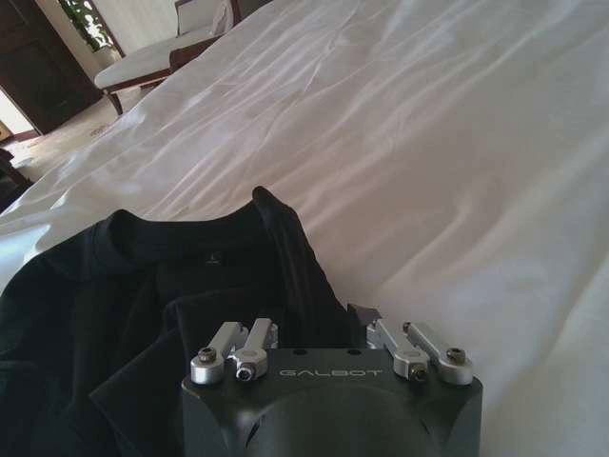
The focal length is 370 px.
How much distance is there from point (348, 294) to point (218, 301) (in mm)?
94

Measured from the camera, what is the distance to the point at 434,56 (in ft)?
1.690

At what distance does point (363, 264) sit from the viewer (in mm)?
289

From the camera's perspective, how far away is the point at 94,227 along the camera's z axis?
312 millimetres

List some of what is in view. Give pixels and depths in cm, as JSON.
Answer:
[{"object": "shirt", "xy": [144, 285], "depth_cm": 29.5}]

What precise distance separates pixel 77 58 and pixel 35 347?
5.273m

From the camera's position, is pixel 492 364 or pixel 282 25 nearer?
pixel 492 364

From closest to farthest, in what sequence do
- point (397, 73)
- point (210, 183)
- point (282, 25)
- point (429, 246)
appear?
point (429, 246) < point (210, 183) < point (397, 73) < point (282, 25)

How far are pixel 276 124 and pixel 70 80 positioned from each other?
16.099ft

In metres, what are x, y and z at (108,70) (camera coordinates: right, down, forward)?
(-1.734, -1.452, 3.340)

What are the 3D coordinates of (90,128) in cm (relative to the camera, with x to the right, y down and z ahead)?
(-205.3, -101.1, 361.7)

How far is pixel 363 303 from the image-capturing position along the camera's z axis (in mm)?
264

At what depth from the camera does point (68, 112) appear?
14.058 feet

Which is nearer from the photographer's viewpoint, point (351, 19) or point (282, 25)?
point (351, 19)

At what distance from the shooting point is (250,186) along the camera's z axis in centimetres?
42.9

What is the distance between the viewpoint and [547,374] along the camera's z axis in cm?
19.2

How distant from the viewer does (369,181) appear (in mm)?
361

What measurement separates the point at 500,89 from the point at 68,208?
0.550 m
